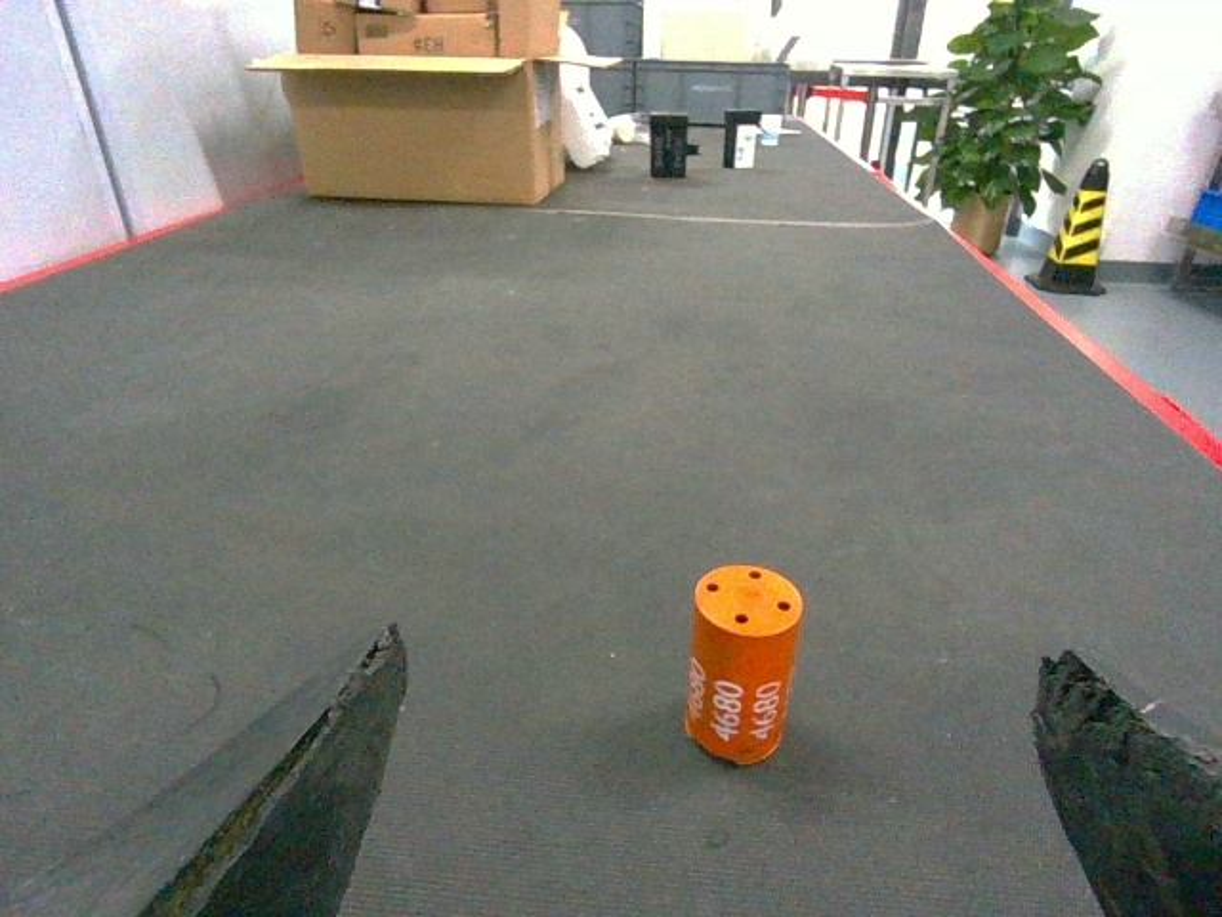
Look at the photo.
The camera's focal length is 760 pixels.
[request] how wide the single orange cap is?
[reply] I'd estimate 4.3 centimetres.
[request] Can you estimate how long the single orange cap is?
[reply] Approximately 8.8 centimetres.
